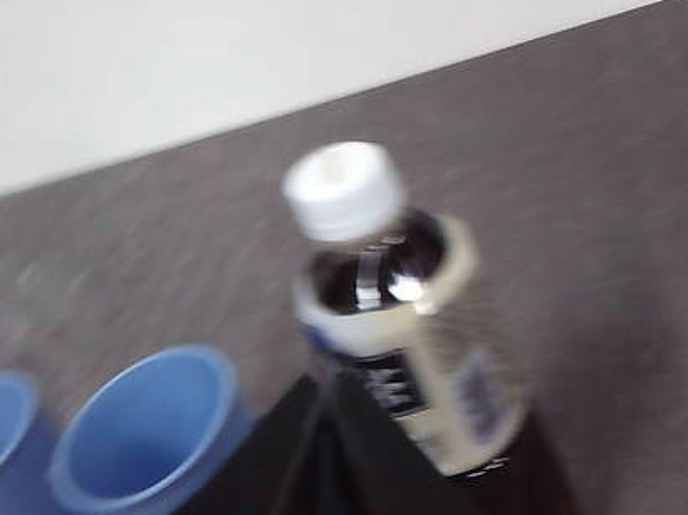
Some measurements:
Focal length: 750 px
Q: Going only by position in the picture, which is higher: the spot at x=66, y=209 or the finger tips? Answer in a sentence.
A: In the picture, the spot at x=66, y=209 appears higher than the finger tips.
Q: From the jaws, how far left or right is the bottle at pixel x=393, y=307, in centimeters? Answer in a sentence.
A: The arm's lateral step to align the jaws with the bottle at pixel x=393, y=307 is 2.1 cm to the right.
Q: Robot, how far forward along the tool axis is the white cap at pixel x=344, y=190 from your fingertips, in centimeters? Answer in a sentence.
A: In the gripper's forward direction, the gap from the tips to the white cap at pixel x=344, y=190 measures 11.0 cm.
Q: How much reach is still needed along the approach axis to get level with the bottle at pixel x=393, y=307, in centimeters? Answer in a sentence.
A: The approach-axis offset between the TCP and the bottle at pixel x=393, y=307 is 9.9 cm.
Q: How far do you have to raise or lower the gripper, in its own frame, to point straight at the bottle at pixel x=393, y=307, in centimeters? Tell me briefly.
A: You'd move 3.6 cm down.
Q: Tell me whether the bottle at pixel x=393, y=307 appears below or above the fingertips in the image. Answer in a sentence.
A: In the image, the bottle at pixel x=393, y=307 is above the fingertips.
